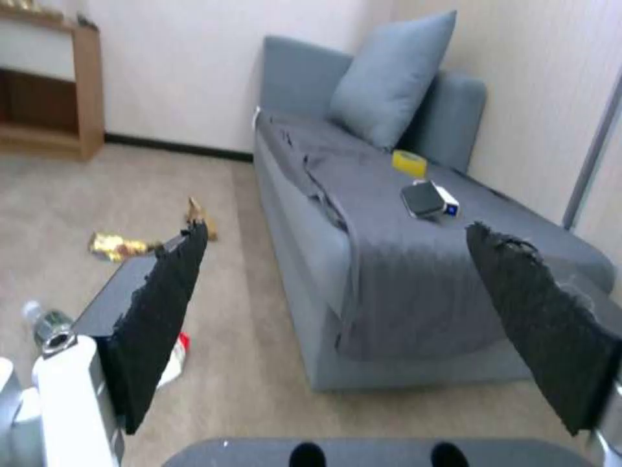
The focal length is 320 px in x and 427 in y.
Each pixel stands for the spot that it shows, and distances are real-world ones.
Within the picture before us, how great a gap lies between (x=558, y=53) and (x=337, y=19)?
1.213m

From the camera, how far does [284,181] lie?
0.965 metres

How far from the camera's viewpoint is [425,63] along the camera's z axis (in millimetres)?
1231

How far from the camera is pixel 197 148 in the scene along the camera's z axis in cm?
189.7

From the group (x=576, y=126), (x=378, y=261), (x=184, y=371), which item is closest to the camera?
(x=378, y=261)

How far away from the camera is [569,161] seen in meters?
0.952

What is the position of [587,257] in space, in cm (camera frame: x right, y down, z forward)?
(68.8, 4.1, 78.6)

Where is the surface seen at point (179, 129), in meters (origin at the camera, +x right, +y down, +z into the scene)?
(-0.776, -0.462, 1.833)

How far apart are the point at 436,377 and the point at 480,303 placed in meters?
0.202

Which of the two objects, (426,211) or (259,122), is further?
(259,122)

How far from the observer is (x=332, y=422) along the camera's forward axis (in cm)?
65.9

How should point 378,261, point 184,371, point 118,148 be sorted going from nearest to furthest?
point 378,261, point 184,371, point 118,148

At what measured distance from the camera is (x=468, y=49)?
1.363 m

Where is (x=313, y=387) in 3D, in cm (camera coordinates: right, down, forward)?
(0.4, 25.6, 70.8)

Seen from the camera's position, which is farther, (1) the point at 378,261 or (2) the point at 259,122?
(2) the point at 259,122

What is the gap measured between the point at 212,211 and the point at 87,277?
1.818 ft

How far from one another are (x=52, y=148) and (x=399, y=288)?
1615 millimetres

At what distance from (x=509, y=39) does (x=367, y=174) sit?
748 mm

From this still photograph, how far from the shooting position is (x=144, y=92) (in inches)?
67.84

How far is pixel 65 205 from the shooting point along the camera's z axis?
1.126 meters

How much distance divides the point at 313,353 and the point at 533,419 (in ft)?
1.864

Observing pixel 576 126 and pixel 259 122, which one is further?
pixel 259 122

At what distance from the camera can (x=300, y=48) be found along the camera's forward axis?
175.0 centimetres
